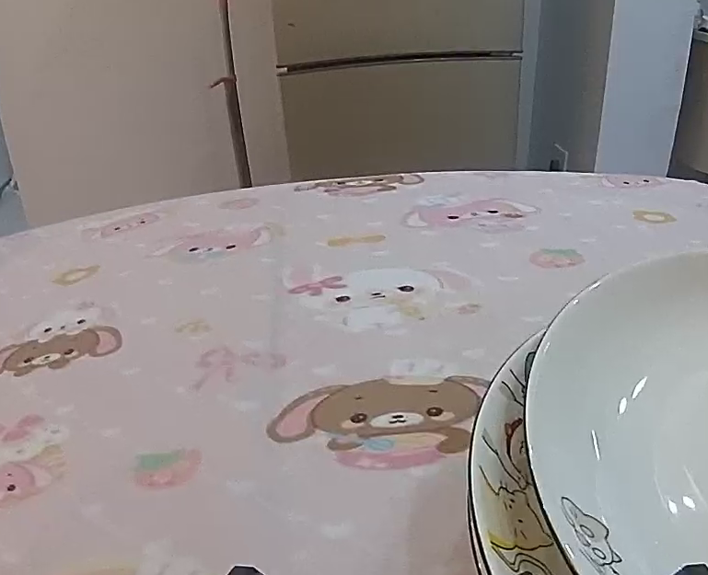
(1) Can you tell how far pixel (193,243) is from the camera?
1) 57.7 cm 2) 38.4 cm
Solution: 2
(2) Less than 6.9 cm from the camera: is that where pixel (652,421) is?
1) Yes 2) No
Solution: 2
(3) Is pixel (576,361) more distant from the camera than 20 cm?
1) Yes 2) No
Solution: 2
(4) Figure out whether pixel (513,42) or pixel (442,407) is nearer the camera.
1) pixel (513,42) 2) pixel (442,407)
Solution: 2
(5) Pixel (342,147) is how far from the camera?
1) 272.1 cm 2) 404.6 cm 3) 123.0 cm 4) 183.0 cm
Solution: 3
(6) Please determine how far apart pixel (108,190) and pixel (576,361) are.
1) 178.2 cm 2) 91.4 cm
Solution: 1
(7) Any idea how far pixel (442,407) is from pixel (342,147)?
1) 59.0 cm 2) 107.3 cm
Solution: 2
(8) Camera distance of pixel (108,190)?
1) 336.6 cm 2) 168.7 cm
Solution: 2
